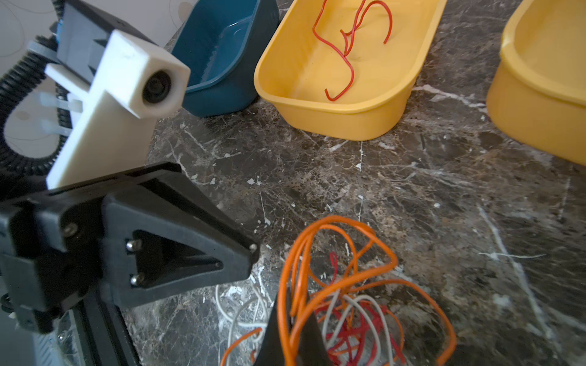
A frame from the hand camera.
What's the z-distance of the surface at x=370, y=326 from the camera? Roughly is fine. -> 15 cm or so.
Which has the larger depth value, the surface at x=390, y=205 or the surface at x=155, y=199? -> That's the surface at x=390, y=205.
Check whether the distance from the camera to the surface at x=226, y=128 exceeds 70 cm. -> no
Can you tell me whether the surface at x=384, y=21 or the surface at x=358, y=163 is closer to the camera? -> The surface at x=358, y=163.
